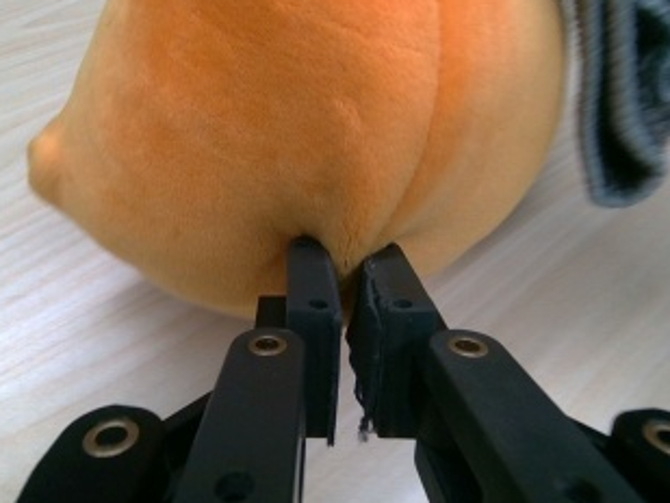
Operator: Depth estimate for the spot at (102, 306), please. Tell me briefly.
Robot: Looks like 16.1 centimeters.
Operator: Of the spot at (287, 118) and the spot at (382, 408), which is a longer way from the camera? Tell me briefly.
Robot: It's the spot at (287, 118).
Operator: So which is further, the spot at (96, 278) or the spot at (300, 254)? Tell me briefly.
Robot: It would be the spot at (96, 278).
